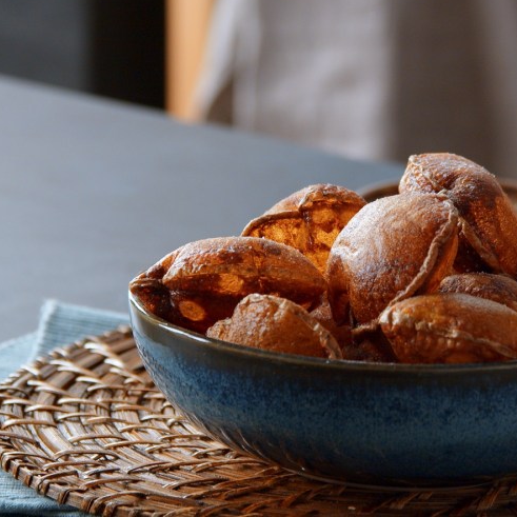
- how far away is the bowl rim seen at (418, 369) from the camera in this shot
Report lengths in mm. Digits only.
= 744
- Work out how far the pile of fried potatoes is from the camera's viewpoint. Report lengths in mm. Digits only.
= 789
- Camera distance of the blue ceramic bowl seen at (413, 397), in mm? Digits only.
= 748
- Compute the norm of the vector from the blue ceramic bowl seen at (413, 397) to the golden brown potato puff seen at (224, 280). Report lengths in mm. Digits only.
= 101
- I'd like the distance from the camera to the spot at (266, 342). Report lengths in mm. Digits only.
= 770
